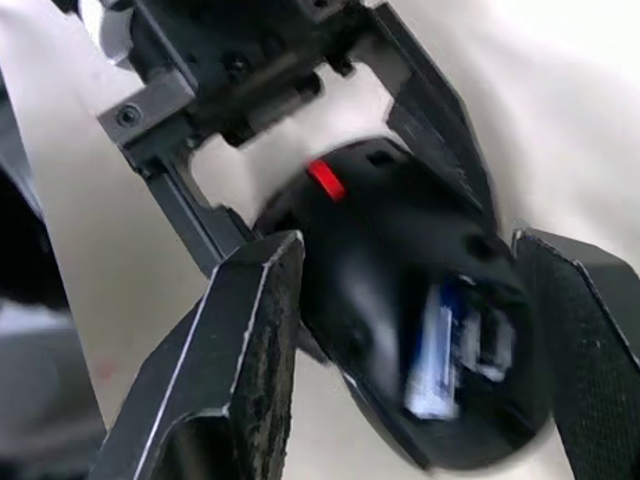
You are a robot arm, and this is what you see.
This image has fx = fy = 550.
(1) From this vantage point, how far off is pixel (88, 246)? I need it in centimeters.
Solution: 21.6
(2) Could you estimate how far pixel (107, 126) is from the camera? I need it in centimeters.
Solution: 14.0
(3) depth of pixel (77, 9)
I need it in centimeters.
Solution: 15.9
